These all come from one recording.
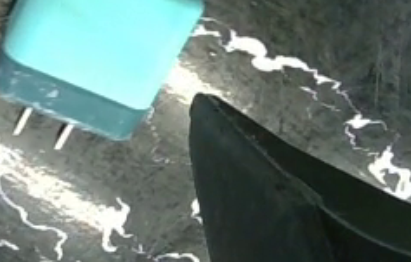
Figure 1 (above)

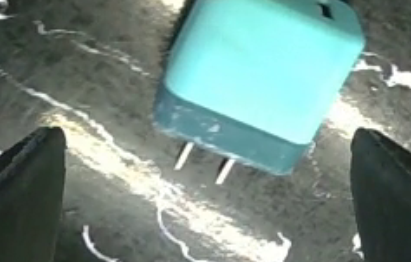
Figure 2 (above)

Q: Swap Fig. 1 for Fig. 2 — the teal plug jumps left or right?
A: right
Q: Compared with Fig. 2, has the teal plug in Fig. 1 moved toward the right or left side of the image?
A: left
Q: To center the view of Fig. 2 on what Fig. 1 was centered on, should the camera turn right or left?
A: right
